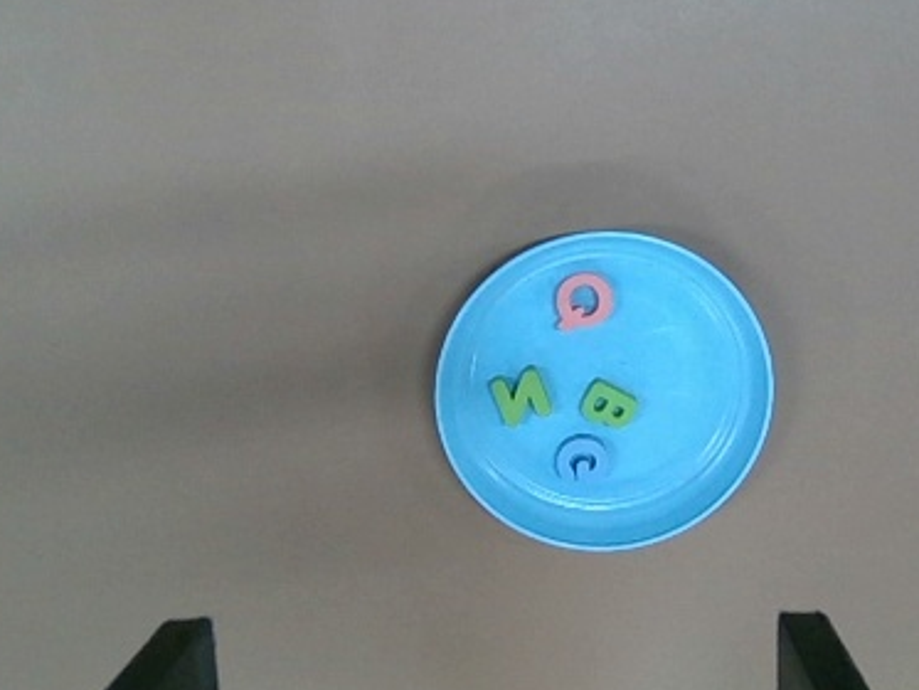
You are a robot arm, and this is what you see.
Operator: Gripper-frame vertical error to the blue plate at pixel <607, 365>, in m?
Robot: down 0.037 m
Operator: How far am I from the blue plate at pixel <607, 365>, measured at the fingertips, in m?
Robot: 0.413 m
